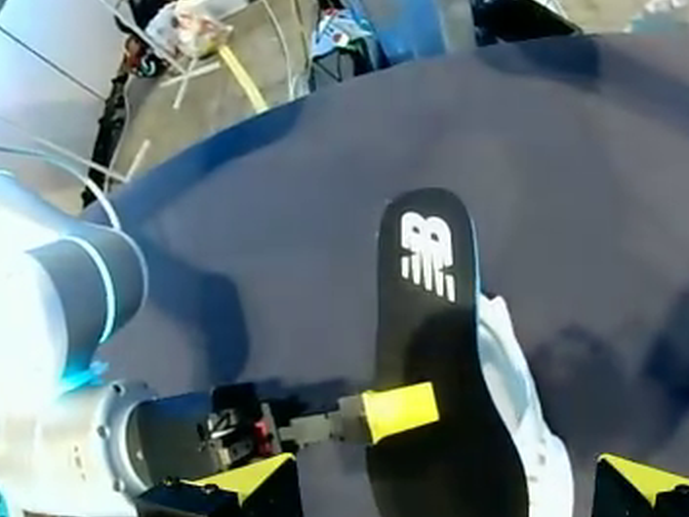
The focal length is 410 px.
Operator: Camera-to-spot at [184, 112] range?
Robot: 1933 millimeters
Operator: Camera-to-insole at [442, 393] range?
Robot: 210 millimeters
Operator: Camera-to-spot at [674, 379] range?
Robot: 325 millimeters
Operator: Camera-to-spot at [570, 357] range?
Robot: 379 millimeters
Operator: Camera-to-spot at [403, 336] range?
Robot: 225 millimeters
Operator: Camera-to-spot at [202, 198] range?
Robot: 634 millimeters
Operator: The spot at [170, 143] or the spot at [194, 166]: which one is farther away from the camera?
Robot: The spot at [170, 143]
